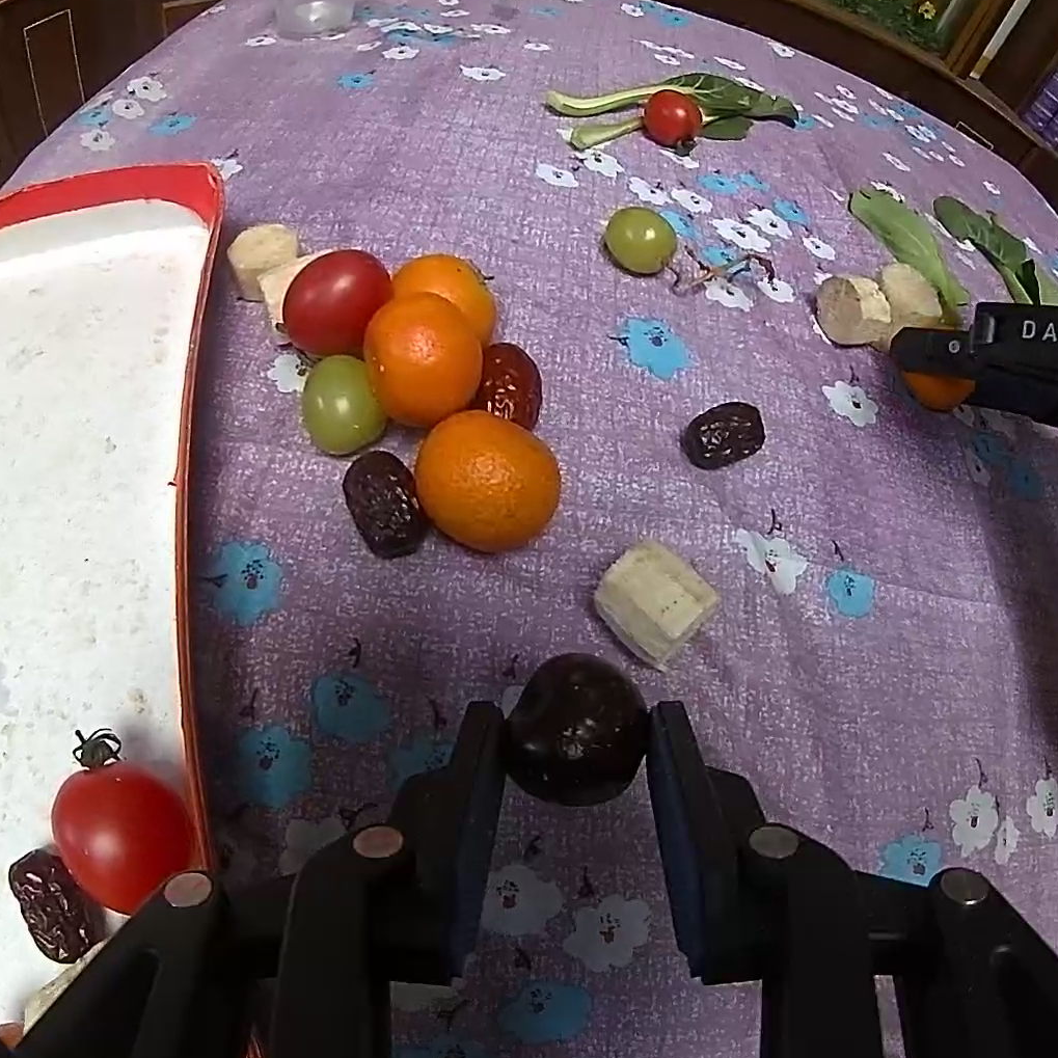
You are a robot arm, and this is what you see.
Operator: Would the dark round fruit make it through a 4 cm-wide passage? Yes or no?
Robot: Yes
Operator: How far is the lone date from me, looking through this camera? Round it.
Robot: Roughly 19 cm
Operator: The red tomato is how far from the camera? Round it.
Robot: Roughly 9 cm
